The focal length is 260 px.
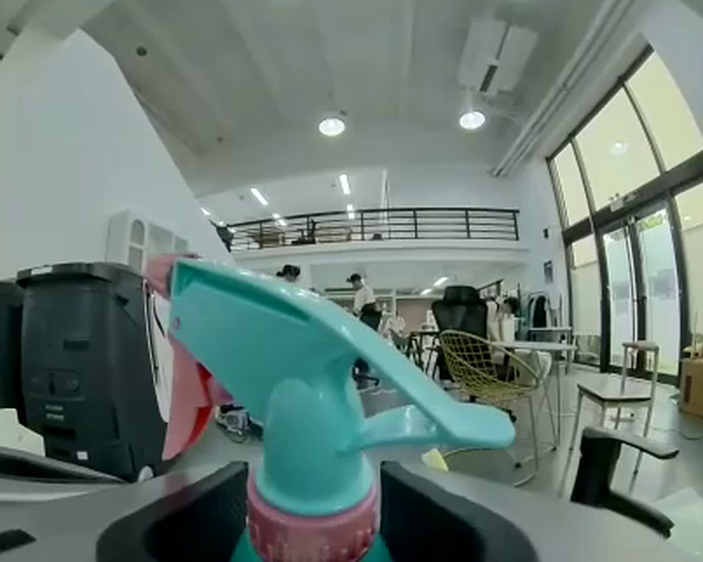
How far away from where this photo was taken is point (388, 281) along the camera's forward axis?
6132 mm

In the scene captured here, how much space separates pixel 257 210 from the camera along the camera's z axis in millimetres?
6584

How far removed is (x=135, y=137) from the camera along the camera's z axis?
2.238 m

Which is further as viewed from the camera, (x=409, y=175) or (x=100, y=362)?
(x=409, y=175)

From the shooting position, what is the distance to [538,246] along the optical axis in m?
5.304

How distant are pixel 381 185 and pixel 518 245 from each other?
3.491 m

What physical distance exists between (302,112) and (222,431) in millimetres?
6013

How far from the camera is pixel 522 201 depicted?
18.917 ft

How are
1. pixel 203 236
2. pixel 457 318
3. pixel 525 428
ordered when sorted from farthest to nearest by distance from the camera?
pixel 203 236 → pixel 457 318 → pixel 525 428

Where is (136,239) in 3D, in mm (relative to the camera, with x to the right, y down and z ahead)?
(-2023, -484, 2073)

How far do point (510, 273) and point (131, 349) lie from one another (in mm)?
7073

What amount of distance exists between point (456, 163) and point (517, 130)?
5.201ft

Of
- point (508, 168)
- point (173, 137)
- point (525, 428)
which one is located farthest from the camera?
point (508, 168)

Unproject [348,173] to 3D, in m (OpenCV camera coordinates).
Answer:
(-0.049, -2.558, 6.246)

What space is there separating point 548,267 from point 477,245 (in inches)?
62.49

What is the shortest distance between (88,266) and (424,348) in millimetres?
4118

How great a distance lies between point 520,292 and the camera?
218.51 inches

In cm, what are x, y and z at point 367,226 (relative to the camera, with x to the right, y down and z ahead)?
(37.5, -129.4, 628.0)

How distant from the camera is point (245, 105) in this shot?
4.859m

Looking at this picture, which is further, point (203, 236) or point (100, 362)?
point (203, 236)

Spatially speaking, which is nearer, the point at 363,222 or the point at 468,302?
the point at 468,302

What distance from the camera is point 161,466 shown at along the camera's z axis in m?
0.853

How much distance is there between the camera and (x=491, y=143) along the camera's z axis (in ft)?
19.249
